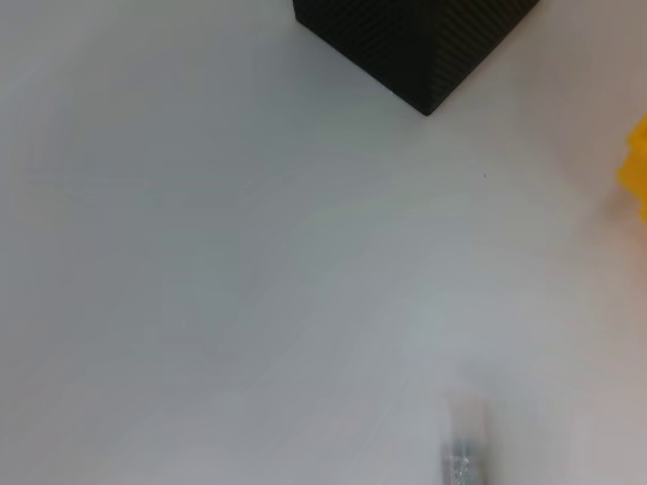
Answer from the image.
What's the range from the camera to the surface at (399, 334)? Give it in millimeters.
253 mm

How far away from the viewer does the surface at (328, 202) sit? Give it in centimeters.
27.2 cm

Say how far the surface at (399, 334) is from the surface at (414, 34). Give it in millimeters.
102 mm

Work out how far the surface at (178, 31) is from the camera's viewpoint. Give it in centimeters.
30.2 cm

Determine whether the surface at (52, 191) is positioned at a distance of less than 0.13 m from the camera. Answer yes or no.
no

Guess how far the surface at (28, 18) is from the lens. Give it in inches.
12.2 in

